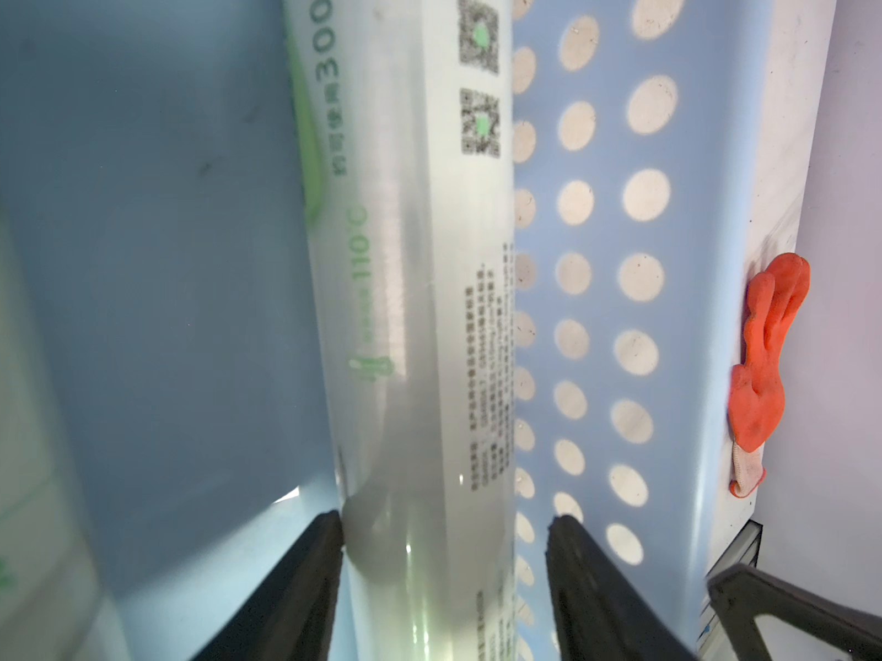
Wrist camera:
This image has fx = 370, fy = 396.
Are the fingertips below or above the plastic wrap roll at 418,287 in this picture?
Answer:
In the picture, the fingertips are below the plastic wrap roll at 418,287.
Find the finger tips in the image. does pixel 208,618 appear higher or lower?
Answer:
In the image, pixel 208,618 appears lower than the finger tips.
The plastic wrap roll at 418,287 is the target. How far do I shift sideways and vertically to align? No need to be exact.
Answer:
Roughly 6 millimeters left and 63 millimeters up.
